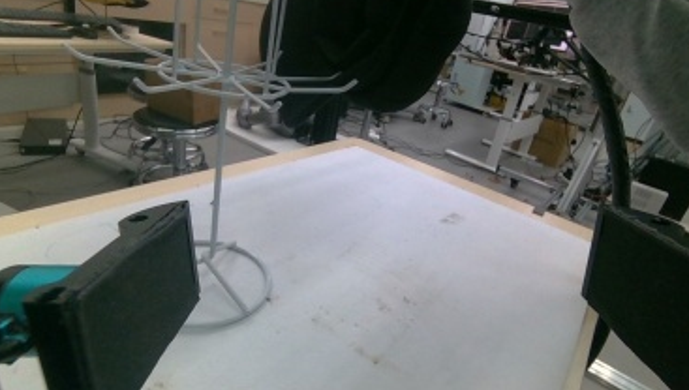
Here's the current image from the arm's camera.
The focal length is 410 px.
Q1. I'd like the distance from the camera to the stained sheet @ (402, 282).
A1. 471 millimeters

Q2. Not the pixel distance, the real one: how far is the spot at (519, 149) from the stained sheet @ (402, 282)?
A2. 3710 millimeters

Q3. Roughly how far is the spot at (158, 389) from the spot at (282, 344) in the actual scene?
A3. 101 millimeters

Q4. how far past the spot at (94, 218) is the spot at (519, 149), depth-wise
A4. 3320 millimeters

